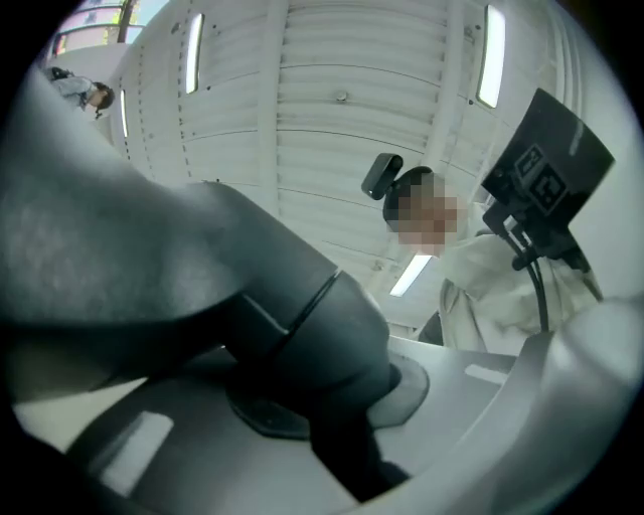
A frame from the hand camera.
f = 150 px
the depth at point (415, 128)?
That's 1.04 m.
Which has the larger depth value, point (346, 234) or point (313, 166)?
Point (346, 234), I'd say.
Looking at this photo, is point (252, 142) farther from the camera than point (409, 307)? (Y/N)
N
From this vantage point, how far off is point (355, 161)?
Roughly 1.41 m.
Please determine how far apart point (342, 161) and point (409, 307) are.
That's roughly 2.61 m.
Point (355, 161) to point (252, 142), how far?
Roughly 1.26 m.
